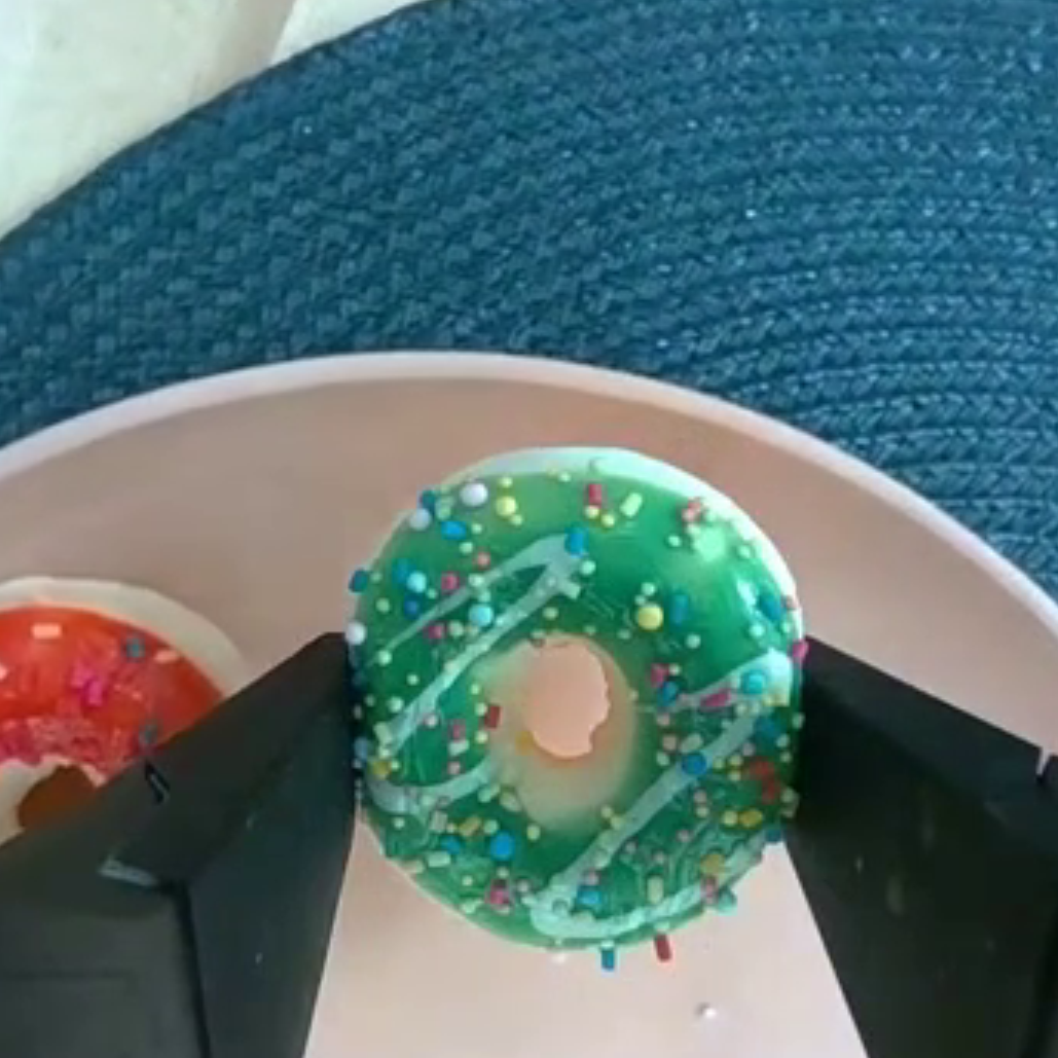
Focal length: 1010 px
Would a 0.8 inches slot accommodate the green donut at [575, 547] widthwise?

No

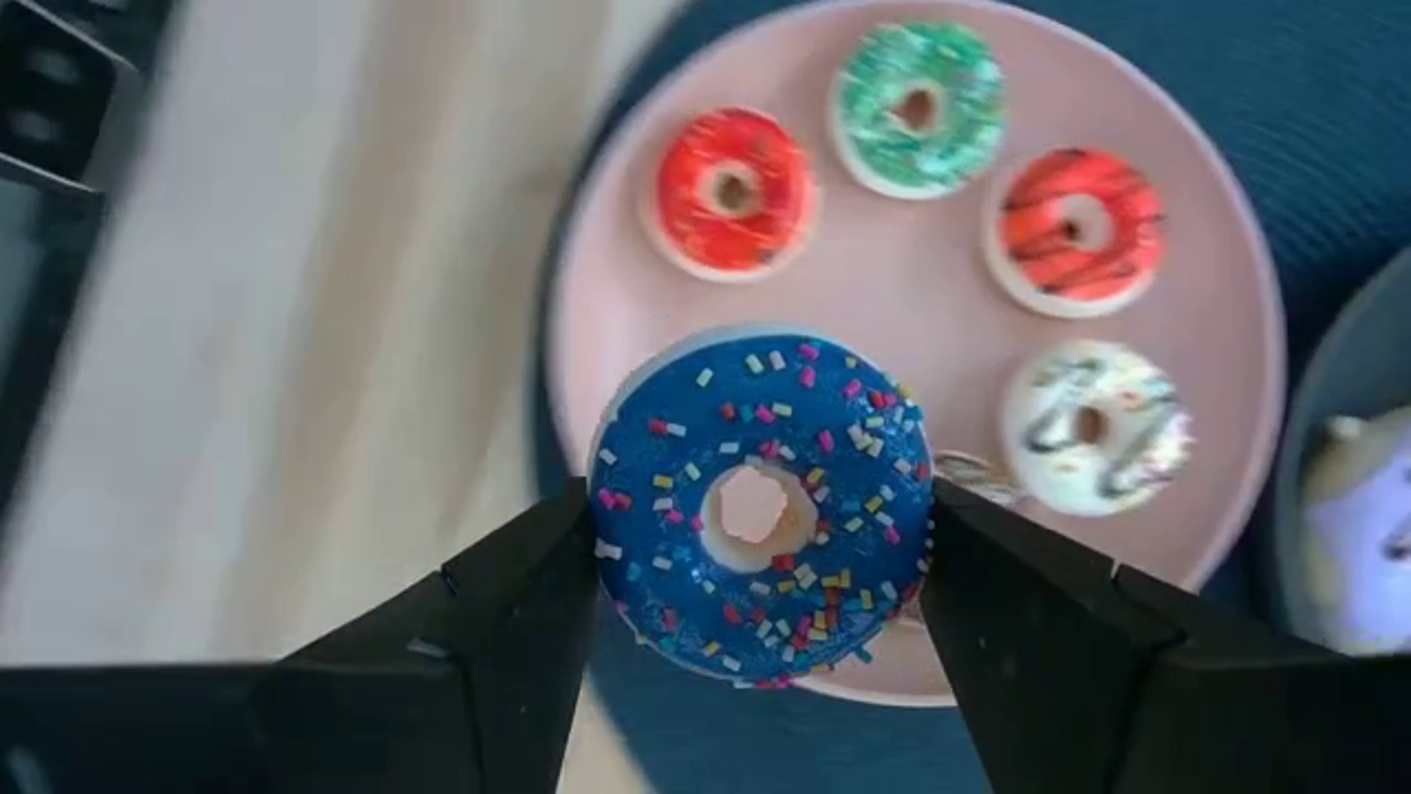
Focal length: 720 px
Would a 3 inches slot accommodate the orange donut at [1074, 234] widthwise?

Yes

